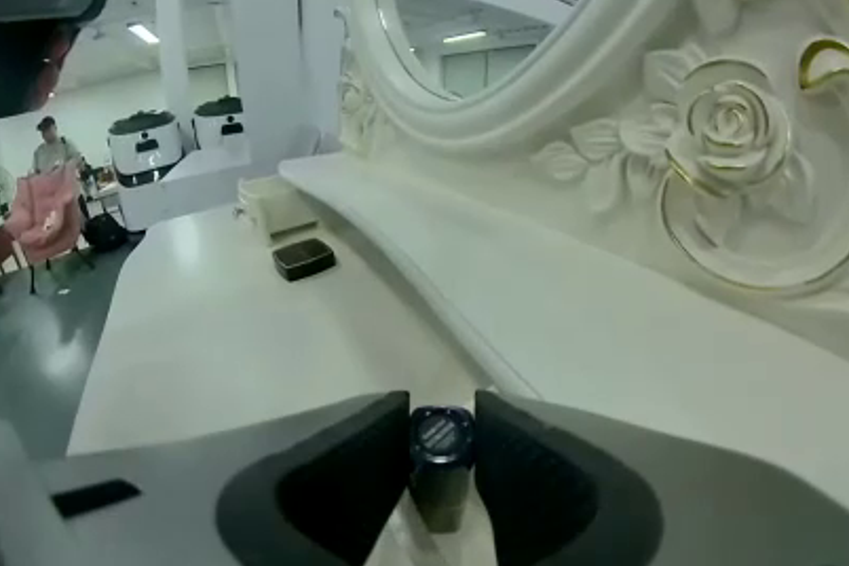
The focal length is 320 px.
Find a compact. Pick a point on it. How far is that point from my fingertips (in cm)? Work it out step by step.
Where the fingertips would meet: pixel (422, 390), depth ≈ 10.7 cm
Compact: pixel (305, 260), depth ≈ 35.9 cm
Ahead = object depth − fingertip depth = 35.9 − 10.7 = 25.2 cm
Right of the fingertips ≈ -15.5 cm
Down from the fingertips ≈ -3.0 cm
Distance = √(ahead² + right² + down²) = √(25.2² + (-15.5)² + (-3.0)²) = 29.7 cm
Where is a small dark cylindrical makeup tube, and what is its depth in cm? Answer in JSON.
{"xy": [440, 463], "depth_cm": 9.5}
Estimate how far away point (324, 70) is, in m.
0.85
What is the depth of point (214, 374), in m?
0.22
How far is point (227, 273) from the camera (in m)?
0.37
